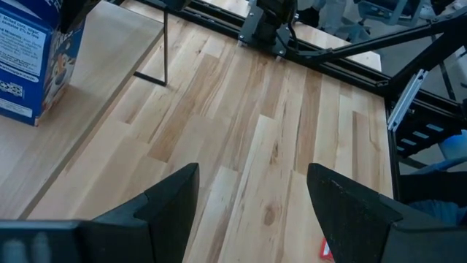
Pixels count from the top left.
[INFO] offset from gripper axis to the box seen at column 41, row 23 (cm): left: 15.0 and up: 7.3
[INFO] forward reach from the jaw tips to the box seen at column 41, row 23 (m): 0.088
